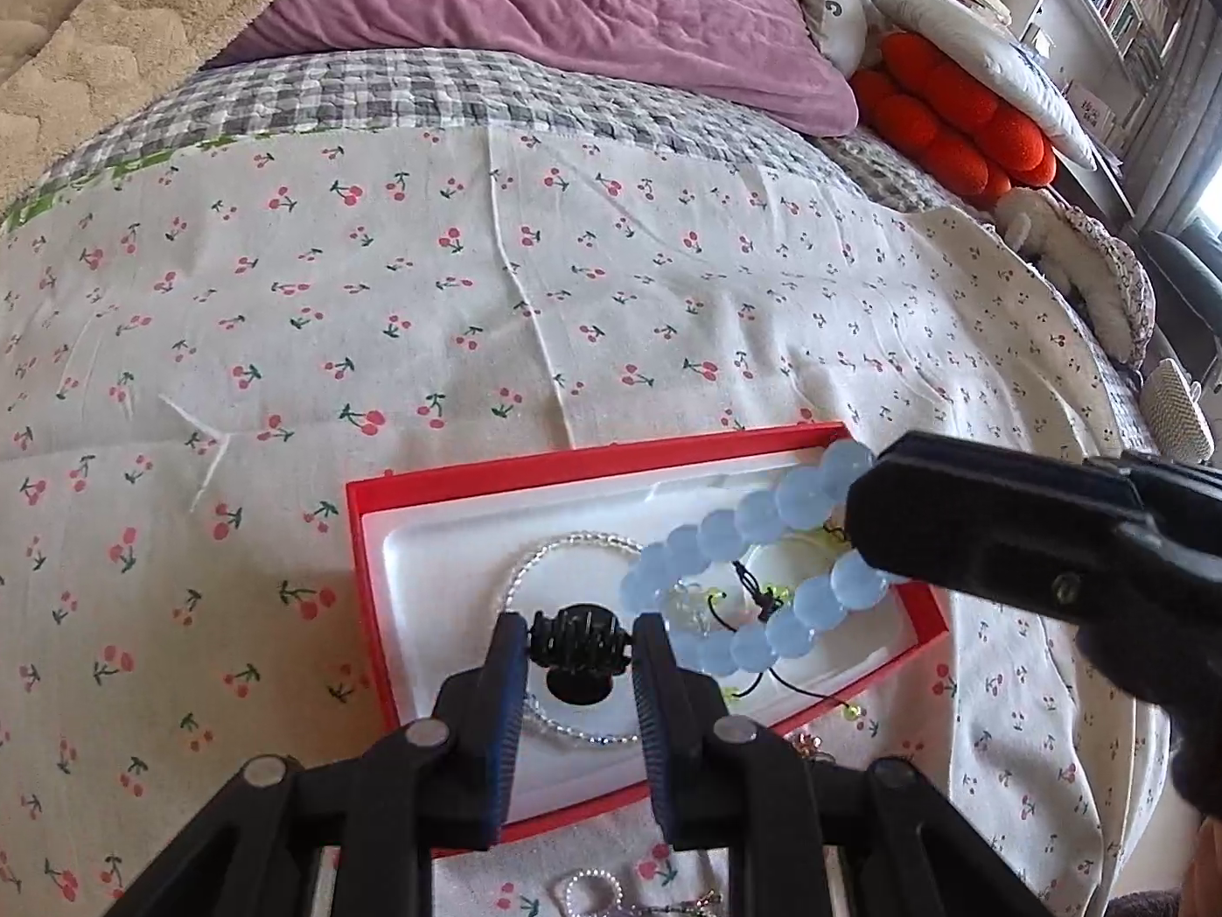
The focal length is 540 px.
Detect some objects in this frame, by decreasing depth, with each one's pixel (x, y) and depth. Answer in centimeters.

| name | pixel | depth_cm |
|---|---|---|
| orange cushion | [869, 87] | 60.6 |
| orange cushion | [910, 126] | 58.6 |
| orange cushion | [958, 164] | 58.0 |
| red and white box | [436, 550] | 14.3 |

